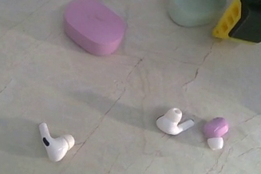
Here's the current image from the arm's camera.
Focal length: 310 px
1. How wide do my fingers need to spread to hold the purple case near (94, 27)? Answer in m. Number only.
0.060
